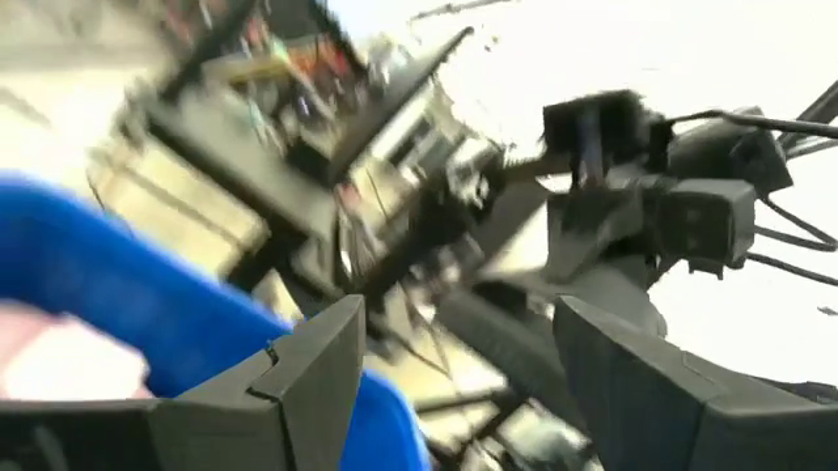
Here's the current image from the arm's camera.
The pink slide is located 37.2 cm from the end effector's fingertips.
